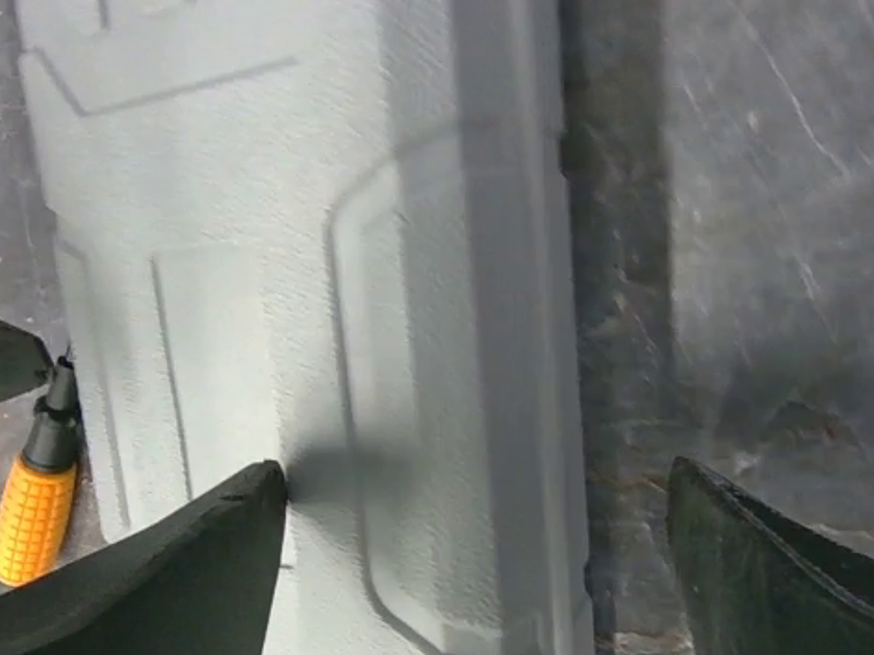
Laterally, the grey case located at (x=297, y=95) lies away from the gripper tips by 3.0 cm left.
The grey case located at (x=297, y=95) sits 13.3 cm from the camera.
